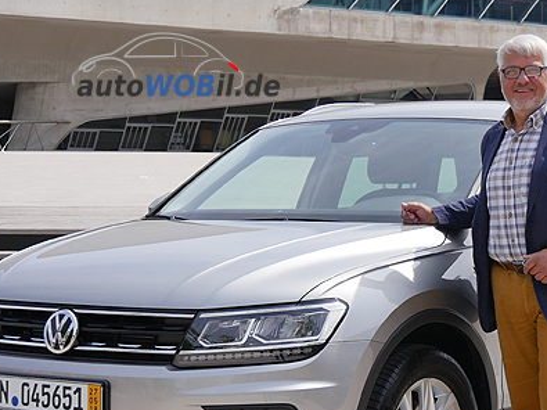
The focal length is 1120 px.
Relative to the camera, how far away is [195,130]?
38564 millimetres

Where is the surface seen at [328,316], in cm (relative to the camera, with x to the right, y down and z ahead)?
(19, 37, 372)

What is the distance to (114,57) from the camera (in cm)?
3619

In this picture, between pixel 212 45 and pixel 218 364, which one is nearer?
pixel 218 364

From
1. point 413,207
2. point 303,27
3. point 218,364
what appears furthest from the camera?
point 303,27

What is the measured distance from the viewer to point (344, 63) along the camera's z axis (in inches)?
1551

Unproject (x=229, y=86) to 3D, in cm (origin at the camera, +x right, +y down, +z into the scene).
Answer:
(-149, -401, 3816)

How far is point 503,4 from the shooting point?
37.4m

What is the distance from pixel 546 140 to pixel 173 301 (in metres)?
1.48

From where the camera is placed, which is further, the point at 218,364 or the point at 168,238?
the point at 168,238

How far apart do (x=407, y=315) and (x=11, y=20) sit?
101ft

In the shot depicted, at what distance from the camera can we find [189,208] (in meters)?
5.27

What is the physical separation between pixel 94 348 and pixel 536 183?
1.68 m

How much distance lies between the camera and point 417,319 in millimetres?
4018

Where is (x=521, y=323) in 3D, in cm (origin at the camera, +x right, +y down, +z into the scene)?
(93, 44, 412)

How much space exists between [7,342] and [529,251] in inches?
75.8

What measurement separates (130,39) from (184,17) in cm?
244

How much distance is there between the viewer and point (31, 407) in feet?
12.7

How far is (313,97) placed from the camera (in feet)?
131

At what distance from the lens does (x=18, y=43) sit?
35001 millimetres

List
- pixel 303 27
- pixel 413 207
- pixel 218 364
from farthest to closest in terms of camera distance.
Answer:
pixel 303 27 → pixel 413 207 → pixel 218 364

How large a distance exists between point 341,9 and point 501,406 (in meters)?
31.6

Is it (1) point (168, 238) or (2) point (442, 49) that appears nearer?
(1) point (168, 238)
